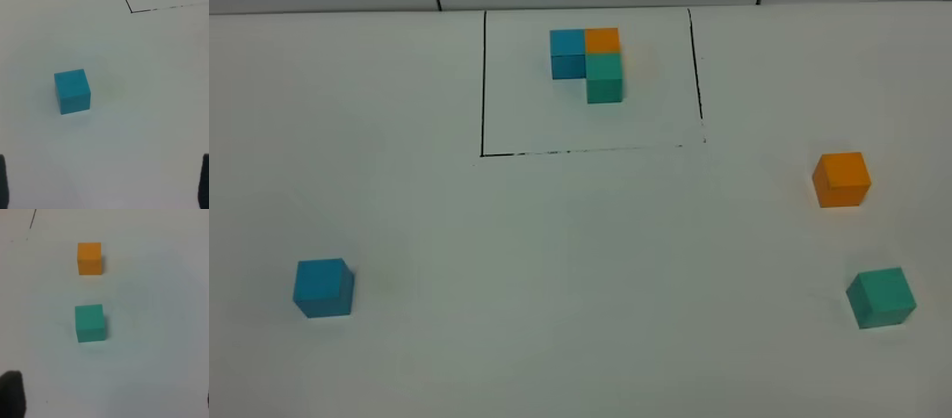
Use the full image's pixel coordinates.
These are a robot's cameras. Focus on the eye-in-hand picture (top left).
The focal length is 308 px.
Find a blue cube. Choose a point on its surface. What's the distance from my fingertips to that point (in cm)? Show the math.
Where the fingertips would meet: pixel (106, 164), depth ≈ 12.4 cm
Blue cube: pixel (72, 90), depth ≈ 37.3 cm
Forward = object depth − fingertip depth = 37.3 − 12.4 = 24.9 cm
Right of the fingertips ≈ -3.4 cm
Down from the fingertips ≈ -2.8 cm
Straight-line distance = √(forward² + right² + down²) = √(24.9² + (-3.4)² + (-2.8)²) = 25.3 cm
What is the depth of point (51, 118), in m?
0.39
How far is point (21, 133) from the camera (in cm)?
37.2
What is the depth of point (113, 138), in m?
0.38
